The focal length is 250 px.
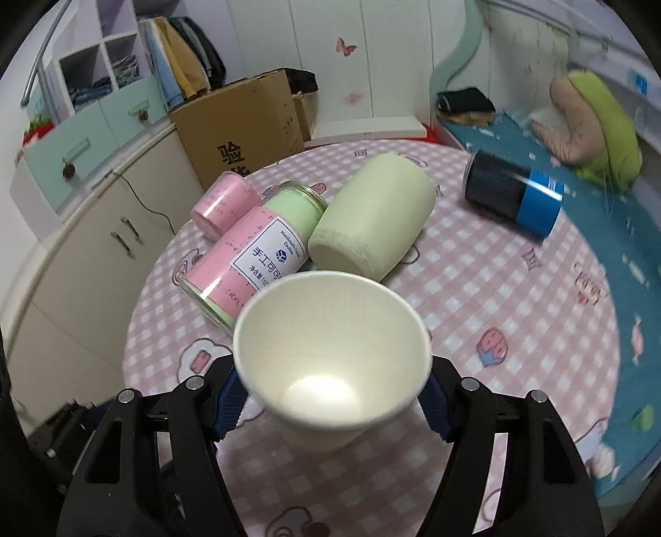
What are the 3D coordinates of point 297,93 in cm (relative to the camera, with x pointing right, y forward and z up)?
(-17.0, 111.4, 93.1)

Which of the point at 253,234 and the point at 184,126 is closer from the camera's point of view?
the point at 253,234

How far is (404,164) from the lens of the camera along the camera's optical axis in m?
0.20

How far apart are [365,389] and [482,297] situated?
0.15m

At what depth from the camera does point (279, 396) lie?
98mm

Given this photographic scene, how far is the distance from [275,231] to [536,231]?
26.2 centimetres

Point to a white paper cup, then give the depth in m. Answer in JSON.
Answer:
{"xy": [331, 364], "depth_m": 0.112}

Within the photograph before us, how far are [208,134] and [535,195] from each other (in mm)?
1088

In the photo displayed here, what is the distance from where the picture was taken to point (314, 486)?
0.398 feet

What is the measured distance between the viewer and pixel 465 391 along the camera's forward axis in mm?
71

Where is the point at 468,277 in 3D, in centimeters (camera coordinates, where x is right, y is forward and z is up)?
(12.5, 20.5, -0.8)

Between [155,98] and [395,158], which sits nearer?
[395,158]

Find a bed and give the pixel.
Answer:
(612, 198)

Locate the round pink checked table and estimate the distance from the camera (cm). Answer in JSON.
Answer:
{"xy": [517, 322], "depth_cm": 16.6}

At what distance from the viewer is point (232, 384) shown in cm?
8.1

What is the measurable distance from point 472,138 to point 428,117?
526mm

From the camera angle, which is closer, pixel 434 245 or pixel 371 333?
pixel 371 333

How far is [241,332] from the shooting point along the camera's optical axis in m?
0.09

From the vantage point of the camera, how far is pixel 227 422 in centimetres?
7.1

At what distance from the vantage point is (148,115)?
741 millimetres
